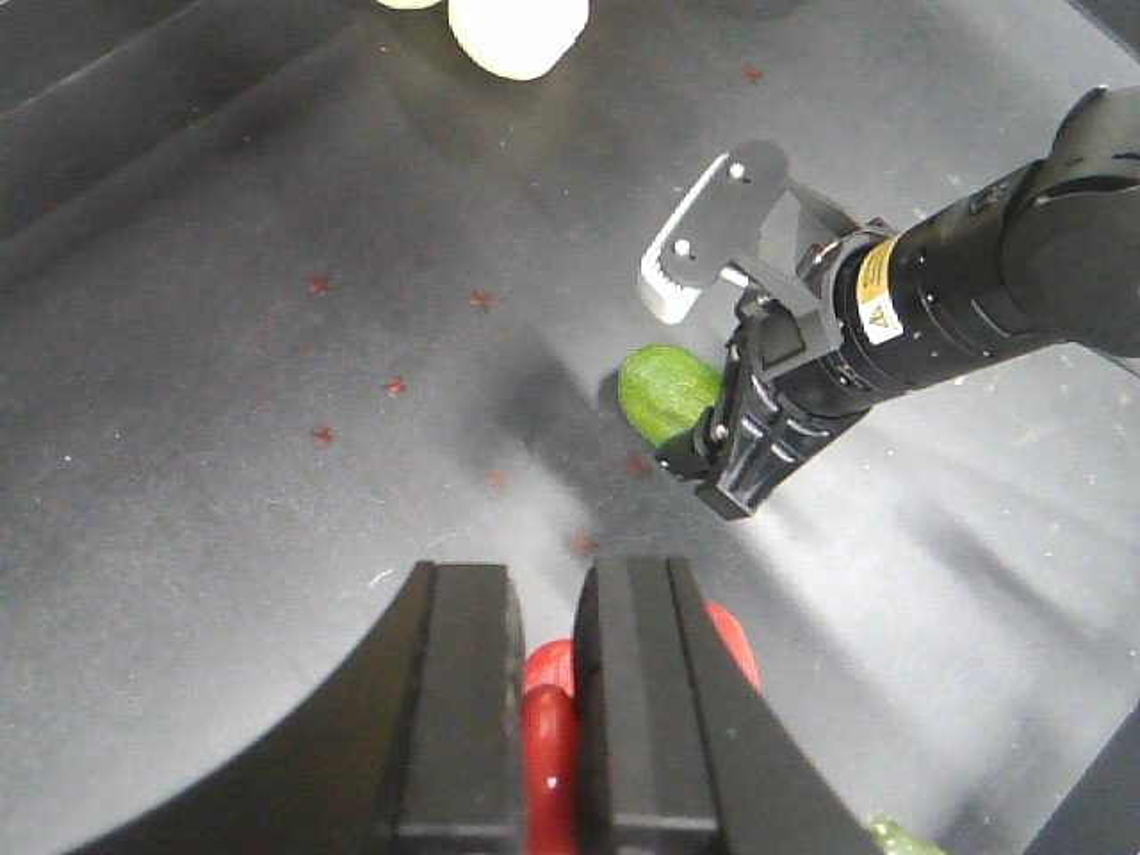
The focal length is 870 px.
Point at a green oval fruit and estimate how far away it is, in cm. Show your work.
Position in the image: (667, 387)
Opposite edges: (632, 423), (694, 354)
Size in pixels = sqrt((694 - 632)^2 + (423 - 354)^2) = 93 px
True size ≈ 5.0 cm
Distance = focal length * true size / size in pixels = 870 * 5.0 / 93 = 46.8 cm
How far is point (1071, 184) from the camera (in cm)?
24.4
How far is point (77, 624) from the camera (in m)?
0.442
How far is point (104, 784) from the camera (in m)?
0.420
